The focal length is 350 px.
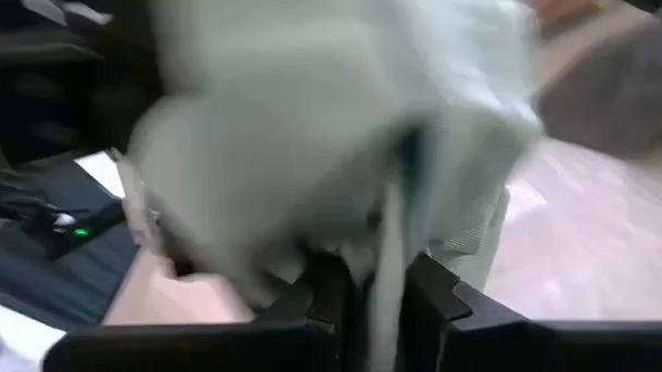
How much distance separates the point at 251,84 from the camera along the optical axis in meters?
0.080

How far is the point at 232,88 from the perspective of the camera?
3.17 inches

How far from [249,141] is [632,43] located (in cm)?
24.2

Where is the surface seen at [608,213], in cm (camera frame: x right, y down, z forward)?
(15.4, 1.5, 19.0)

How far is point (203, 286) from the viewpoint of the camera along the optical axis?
0.341 meters

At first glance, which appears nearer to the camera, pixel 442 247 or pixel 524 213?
pixel 442 247

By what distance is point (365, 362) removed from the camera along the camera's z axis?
8.1cm

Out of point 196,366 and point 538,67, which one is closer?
point 196,366

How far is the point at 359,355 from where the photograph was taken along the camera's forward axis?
0.081 metres

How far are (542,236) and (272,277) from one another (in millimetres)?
169

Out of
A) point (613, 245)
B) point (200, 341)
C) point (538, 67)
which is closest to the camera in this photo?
point (200, 341)

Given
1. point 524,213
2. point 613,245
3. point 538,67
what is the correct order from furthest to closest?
point 538,67, point 524,213, point 613,245

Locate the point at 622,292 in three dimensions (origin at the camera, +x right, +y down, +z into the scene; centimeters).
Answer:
(13.6, 5.0, 16.0)

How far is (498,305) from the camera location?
2.53 inches

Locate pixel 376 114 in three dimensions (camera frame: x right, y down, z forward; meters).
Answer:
(0.010, -0.016, 0.080)

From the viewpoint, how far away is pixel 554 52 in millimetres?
328

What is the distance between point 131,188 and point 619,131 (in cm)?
55.4

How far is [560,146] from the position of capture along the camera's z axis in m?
0.241

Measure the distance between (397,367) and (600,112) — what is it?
0.225 metres

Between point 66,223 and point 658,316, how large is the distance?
0.753 m

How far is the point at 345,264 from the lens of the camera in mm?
84

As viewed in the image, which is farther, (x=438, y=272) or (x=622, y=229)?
(x=622, y=229)

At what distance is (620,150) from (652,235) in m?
0.065
